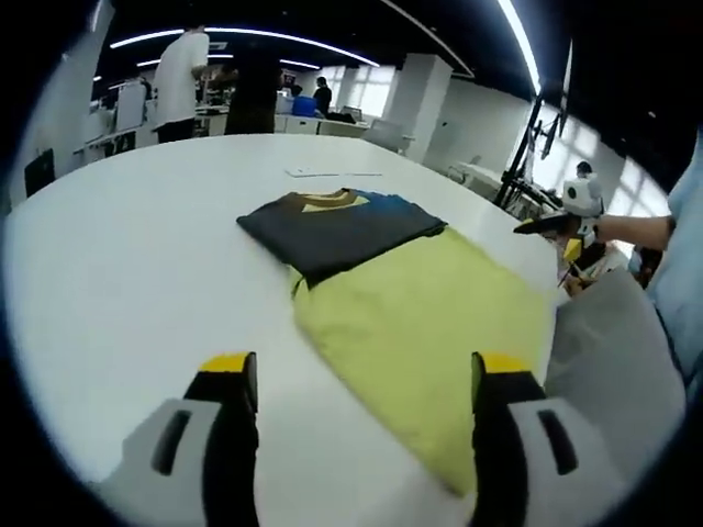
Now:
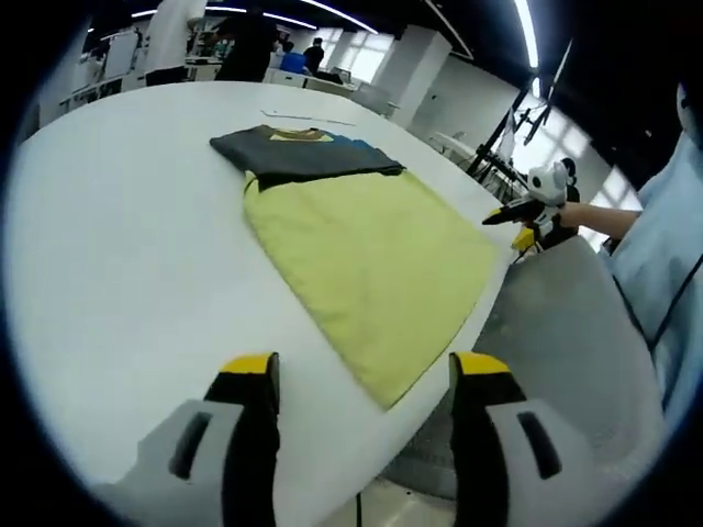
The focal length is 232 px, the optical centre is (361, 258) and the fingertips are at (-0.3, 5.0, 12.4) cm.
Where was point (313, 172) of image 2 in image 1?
[360, 255]
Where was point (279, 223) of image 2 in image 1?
[338, 334]
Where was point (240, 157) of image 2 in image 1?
[277, 244]
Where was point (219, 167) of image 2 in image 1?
[253, 253]
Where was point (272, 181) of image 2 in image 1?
[320, 276]
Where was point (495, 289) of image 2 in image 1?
[549, 343]
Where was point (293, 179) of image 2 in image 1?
[341, 268]
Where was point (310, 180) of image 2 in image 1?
[358, 265]
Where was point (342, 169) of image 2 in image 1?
[387, 243]
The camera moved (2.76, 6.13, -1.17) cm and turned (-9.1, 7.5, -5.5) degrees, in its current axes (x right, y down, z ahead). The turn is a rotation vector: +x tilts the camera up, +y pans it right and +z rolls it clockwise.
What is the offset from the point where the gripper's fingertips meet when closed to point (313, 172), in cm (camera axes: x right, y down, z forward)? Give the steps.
Match in image 1: (360, 255)
Lens distortion: too large to triangulate
Depth ≈ 27.8 cm
Right of the camera ≈ -6.1 cm
Down from the camera ≈ -10.9 cm
Offset = (right, down, depth) - fingertips = (-6.1, -10.9, 27.8) - (-0.3, 5.0, 12.4) = (-5.8, -15.9, 15.4) cm
If I closed now, would that point be between the fingertips? no
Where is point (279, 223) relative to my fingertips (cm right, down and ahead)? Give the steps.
Match in image 1: (338, 334)
Lens distortion: small
Corrected for the turn = (338, 334) rotated by (9.1, -7.5, 5.5) degrees = (303, 292)
Parallax in y = 292 - 223 = 69 px
Pixels from centre = 292 - 258 = 34 px
Depth = (focal length * move down - pixels from centre * move ahead) / parallax = (232 * 6.13 - 34 * (-1.17)) / 69 = (1422.16 - (-39.78)) / 69 = 1461.94 / 69 = 21.2 cm
Right of the camera ≈ -7.9 cm
Down from the camera ≈ -3.3 cm
Offset = (right, down, depth) - fingertips = (-7.9, -3.3, 21.2) - (-0.3, 5.0, 12.4) = (-7.6, -8.3, 8.8) cm
If I closed now, would that point be between the fingertips? no
